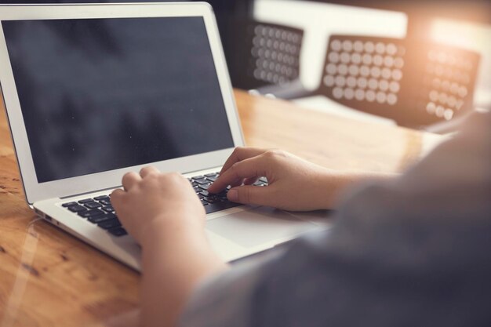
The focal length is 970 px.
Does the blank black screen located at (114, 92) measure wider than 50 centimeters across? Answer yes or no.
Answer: no
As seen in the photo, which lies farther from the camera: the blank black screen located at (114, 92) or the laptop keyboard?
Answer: the blank black screen
